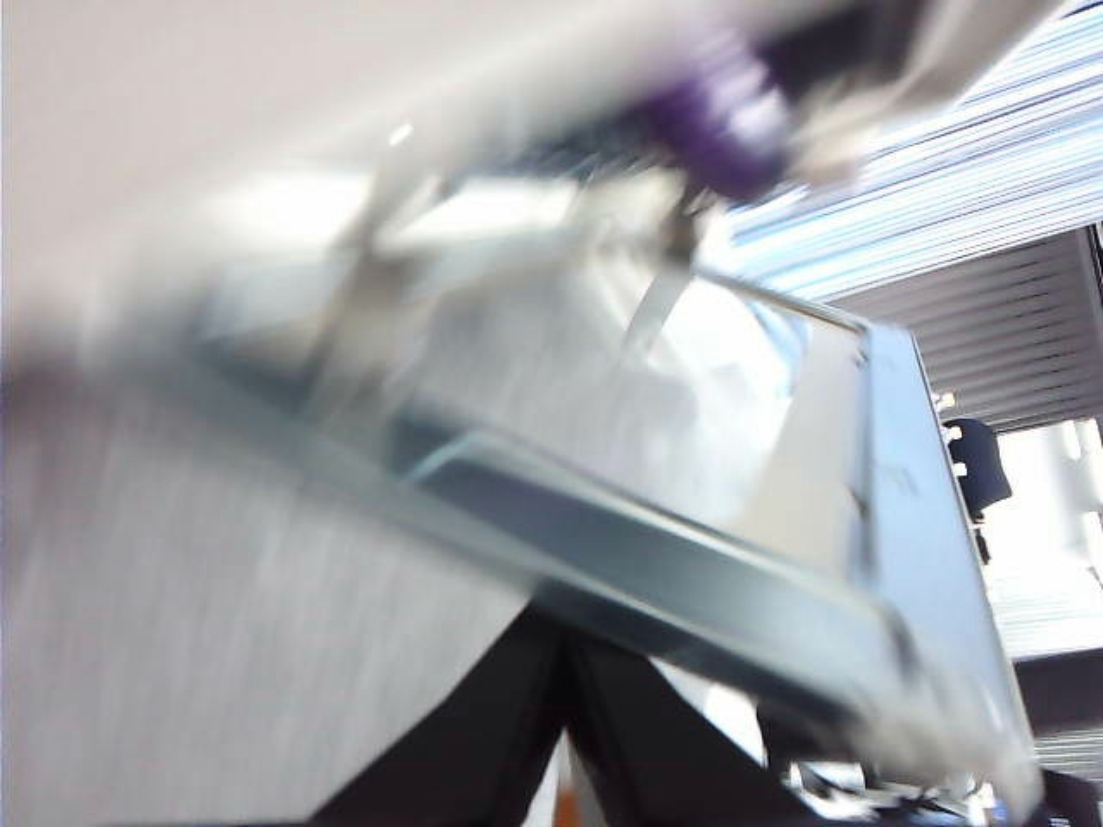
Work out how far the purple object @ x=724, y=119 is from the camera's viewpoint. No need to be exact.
approximately 0.23 metres
